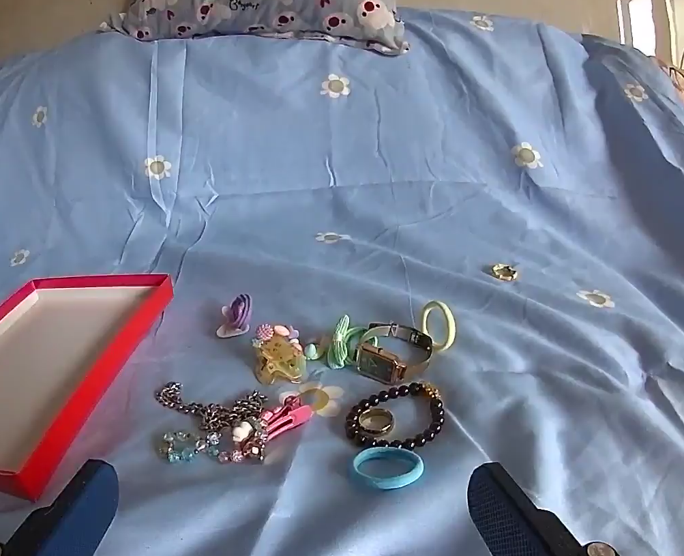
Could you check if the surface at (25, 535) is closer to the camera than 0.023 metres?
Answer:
No.
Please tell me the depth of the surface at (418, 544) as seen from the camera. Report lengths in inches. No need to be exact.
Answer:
6 inches.
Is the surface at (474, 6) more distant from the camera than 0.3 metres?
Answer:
Yes.
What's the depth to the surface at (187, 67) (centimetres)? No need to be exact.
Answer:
66 centimetres.
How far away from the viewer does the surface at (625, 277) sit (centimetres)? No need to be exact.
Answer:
47 centimetres.
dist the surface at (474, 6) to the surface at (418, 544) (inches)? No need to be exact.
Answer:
36 inches.
